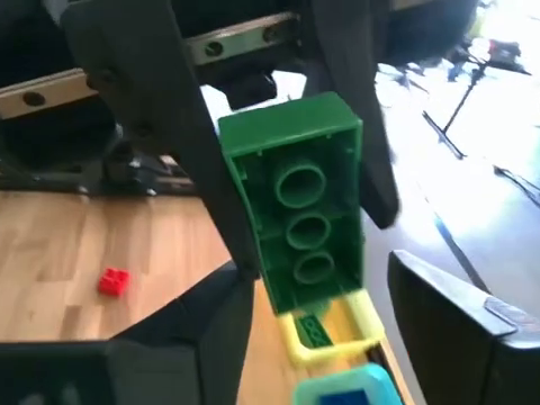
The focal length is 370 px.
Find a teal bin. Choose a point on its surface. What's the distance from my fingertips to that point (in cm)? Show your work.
Where the fingertips would meet: at (326, 265), depth ≈ 10.9 cm
Teal bin: at (362, 386), depth ≈ 47.1 cm
Ahead = object depth - fingertip depth = 47.1 - 10.9 = 36.2 cm
Right of the fingertips ≈ 8.3 cm
Down from the fingertips ≈ 22.0 cm
Total distance = sqrt(ahead^2 + right^2 + down^2) = sqrt(36.2^2 + 8.3^2 + 22.0^2) = 43.2 cm
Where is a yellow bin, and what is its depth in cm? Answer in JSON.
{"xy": [352, 311], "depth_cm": 56.2}
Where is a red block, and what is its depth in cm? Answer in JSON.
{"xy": [115, 279], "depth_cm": 50.9}
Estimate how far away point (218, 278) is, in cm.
8.5
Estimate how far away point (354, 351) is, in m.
0.49
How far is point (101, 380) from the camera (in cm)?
3.6
